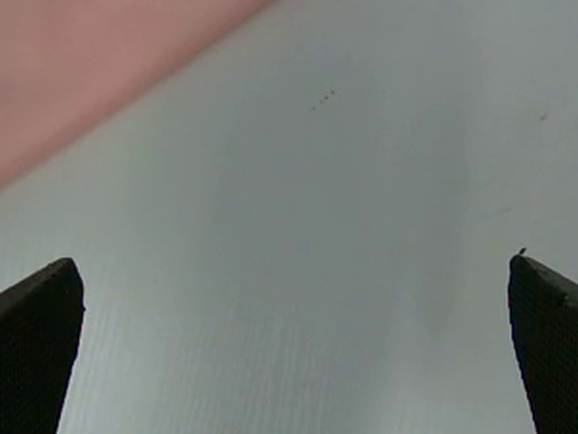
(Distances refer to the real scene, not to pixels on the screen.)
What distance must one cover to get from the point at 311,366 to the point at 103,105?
0.161 meters

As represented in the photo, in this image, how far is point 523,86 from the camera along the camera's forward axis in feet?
1.160

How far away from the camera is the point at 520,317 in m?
0.143

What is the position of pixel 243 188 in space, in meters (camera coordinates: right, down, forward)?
(-0.021, -0.014, 0.355)

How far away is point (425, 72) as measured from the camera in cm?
35.7

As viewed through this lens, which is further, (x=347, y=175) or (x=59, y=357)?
(x=347, y=175)

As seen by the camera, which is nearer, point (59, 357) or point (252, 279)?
point (59, 357)

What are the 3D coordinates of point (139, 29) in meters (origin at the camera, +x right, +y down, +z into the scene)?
(-0.074, -0.094, 0.365)

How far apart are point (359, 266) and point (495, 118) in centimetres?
9.7

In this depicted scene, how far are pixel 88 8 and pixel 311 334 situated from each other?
195 millimetres

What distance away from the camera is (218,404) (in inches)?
13.53

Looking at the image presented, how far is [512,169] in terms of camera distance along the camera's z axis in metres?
0.349

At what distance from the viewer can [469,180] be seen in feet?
1.147

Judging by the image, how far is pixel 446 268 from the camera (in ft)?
1.134

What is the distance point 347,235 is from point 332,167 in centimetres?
3.3

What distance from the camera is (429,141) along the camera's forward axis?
35.3cm

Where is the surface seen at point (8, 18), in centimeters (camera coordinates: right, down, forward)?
(-14.2, -10.1, 36.9)

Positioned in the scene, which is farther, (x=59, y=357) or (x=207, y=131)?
(x=207, y=131)

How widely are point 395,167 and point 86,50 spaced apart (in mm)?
163

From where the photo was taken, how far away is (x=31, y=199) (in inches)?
14.13

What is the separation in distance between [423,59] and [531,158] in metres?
0.070
